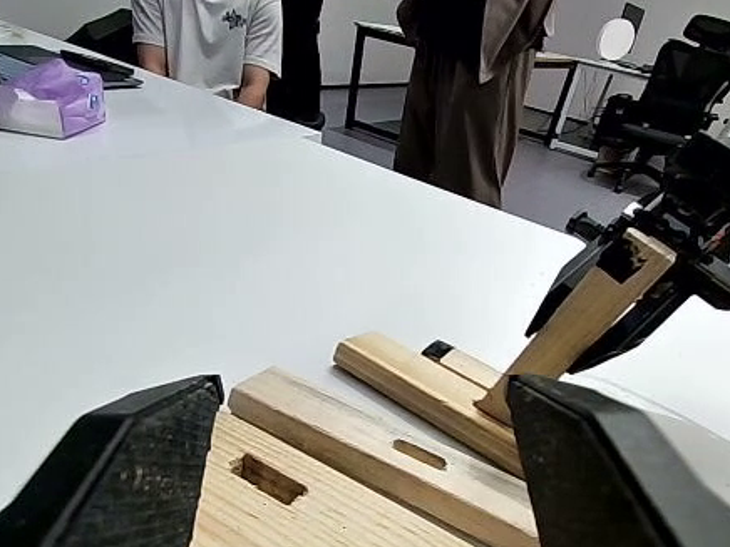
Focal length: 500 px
Input: How far is the slotted leg seen at (382, 455) from where the picture was taken? Give it in inches.
Output: It's about 9.3 inches away.
Input: i need the depth for point (524, 408)
Give it in inches.
Output: Estimated at 3.5 inches.
Input: I'd like the distance from the camera to point (290, 403). Give it in inches.
Output: Somewhere near 10.3 inches.
Input: Quick sanity check: point (325, 393) more than 7.5 inches out from the camera? Reply YES or NO.
Output: YES.
Input: What distance separates point (385, 487) from the camera? Give it in inches.
Output: Estimated at 9.2 inches.
Input: Estimate the distance that separates point (325, 393) and the slotted leg seen at (382, 455). Give it in inches.
Output: Close to 2.1 inches.
